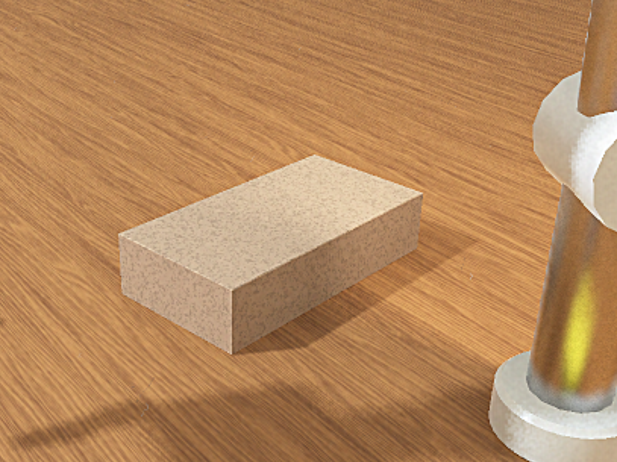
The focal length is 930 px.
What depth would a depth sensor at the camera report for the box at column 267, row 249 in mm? 702
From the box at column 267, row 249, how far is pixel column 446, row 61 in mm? 759
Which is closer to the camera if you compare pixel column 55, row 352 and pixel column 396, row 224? pixel column 55, row 352
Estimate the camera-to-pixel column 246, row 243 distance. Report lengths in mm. 710
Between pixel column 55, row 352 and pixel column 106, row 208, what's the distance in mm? 244
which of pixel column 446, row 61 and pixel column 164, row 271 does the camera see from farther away pixel column 446, row 61
